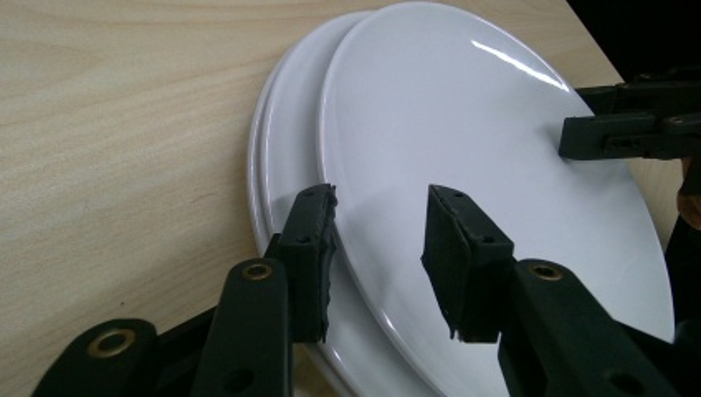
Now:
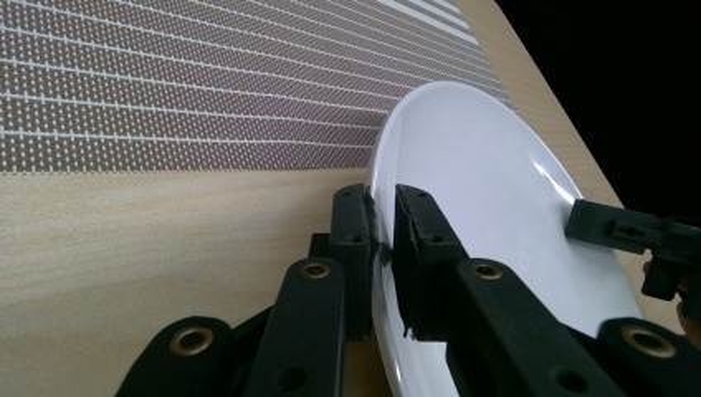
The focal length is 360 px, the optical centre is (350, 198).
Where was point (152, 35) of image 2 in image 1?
out of view
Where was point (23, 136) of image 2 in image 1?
out of view
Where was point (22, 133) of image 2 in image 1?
out of view
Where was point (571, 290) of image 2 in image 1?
[461, 36]
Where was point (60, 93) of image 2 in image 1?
out of view
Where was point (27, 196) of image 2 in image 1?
out of view
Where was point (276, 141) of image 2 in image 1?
out of view
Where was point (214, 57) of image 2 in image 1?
out of view
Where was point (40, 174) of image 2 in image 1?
out of view
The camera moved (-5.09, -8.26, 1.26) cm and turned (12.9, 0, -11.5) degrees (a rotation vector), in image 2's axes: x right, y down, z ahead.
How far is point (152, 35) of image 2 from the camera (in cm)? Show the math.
Match in image 1: out of view, so can't triangulate
Depth: about 14.4 cm
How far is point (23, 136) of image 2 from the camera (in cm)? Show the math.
Match in image 1: out of view, so can't triangulate
Depth: about 10.3 cm
